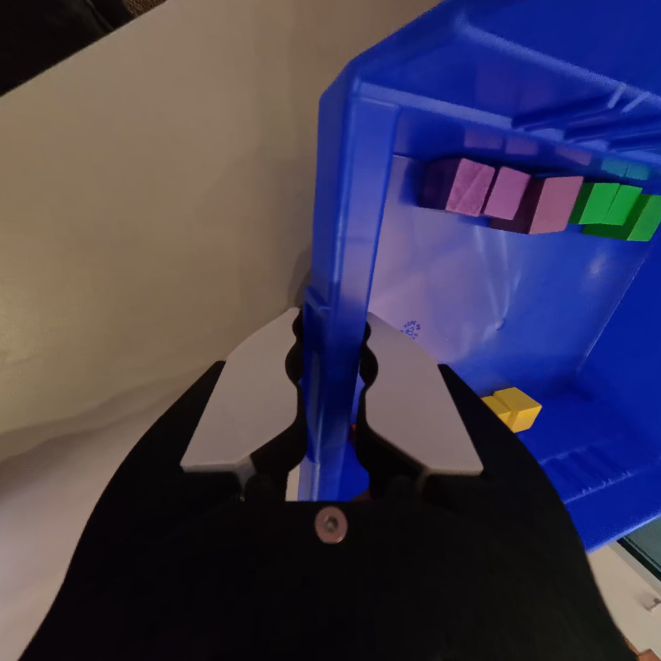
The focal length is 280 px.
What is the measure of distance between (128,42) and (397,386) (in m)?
0.13

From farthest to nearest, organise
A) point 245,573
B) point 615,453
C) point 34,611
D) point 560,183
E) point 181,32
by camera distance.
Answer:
point 615,453 → point 34,611 → point 560,183 → point 181,32 → point 245,573

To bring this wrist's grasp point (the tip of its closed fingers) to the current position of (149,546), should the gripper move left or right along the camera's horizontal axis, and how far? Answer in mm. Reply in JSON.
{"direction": "left", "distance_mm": 33}

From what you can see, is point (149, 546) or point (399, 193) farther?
point (399, 193)

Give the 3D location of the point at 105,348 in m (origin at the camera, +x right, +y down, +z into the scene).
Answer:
(-0.099, 0.008, 0.122)

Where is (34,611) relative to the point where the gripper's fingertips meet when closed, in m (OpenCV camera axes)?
(-0.191, 0.189, 0.034)

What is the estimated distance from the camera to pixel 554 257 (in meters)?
0.19

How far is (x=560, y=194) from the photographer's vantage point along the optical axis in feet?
0.42

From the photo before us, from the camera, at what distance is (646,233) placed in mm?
166

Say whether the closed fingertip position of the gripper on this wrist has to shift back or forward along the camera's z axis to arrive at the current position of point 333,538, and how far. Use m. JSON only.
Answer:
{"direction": "back", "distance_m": 0.096}

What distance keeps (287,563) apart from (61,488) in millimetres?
173

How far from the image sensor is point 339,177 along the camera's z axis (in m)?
0.08

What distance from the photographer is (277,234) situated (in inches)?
4.91

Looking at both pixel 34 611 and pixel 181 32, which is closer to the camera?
pixel 181 32

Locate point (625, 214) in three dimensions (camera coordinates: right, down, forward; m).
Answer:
(0.166, -0.065, 0.156)

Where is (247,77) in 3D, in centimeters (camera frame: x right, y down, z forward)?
(-2.9, -8.9, 9.8)

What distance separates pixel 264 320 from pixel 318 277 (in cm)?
5.2

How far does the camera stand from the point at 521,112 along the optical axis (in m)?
0.08

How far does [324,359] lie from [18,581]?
234 millimetres

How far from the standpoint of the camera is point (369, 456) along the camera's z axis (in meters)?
0.07

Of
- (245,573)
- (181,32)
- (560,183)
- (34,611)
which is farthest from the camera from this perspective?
(34,611)

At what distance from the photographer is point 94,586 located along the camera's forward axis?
0.05m

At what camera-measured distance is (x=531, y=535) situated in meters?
0.05

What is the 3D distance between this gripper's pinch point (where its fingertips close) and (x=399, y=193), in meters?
0.07

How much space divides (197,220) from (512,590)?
0.14m

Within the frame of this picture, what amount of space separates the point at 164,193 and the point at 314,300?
0.229ft

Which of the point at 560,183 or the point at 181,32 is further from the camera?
the point at 560,183
